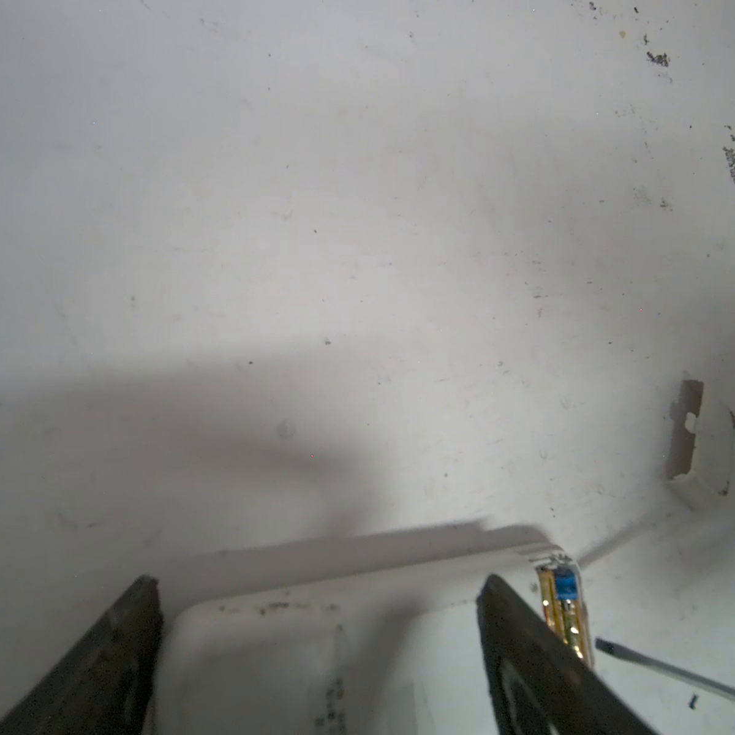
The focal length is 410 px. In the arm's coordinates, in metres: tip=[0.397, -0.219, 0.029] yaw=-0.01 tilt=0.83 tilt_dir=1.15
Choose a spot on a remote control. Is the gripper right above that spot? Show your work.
Remote control: pixel (304, 656)
Going straight down, the gripper lands at: (307, 593)
Offset right in the picture ~ -0.002 m
Offset up in the picture ~ -0.012 m
Picture right, in the arm's axes = (cos(yaw), sin(yaw)) = (cos(-0.01), sin(-0.01)) = (1.000, -0.010)
Picture up, in the arm's axes = (-sin(yaw), cos(yaw)) = (0.010, 1.000)
Move = offset right * picture right + offset up * picture up = -0.002 * (1.000, -0.010) + (-0.012) * (0.010, 1.000) = (-0.002, -0.012) m
Target = tip + move = (0.397, -0.219) + (-0.002, -0.012) = (0.395, -0.231) m
Length of the move = sqrt((-0.002)**2 + (-0.012)**2) = 0.012 m
Lined up (within 0.02 m)? 0.012 < 0.02, so yes
